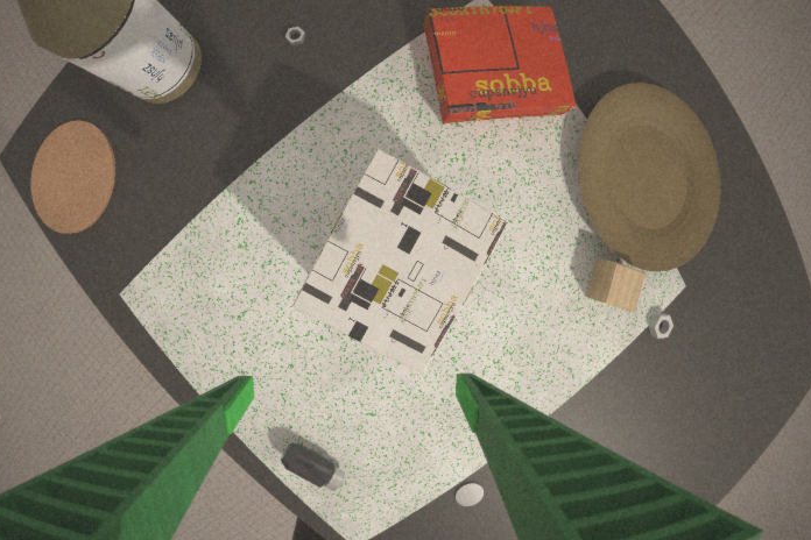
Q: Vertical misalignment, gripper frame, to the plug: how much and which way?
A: Just 12.4 cm down.
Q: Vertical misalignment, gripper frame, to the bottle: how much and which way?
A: Just 16.6 cm up.
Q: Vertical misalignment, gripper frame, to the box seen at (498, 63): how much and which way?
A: Just 17.1 cm up.
